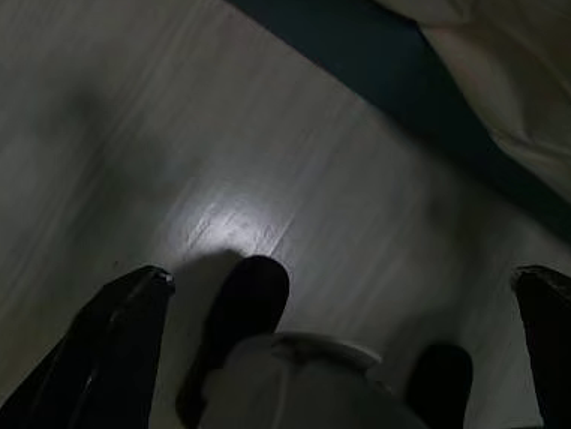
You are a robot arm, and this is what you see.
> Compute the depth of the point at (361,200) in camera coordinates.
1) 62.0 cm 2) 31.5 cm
1) 62.0 cm
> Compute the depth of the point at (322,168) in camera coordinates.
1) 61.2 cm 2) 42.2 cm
1) 61.2 cm
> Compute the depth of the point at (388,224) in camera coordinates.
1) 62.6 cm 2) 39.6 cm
1) 62.6 cm
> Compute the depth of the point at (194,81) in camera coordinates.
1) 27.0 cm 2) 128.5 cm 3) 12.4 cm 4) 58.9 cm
4) 58.9 cm
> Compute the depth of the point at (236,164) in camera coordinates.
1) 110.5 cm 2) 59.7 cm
2) 59.7 cm
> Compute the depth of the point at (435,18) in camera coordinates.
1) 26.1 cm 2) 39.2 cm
2) 39.2 cm
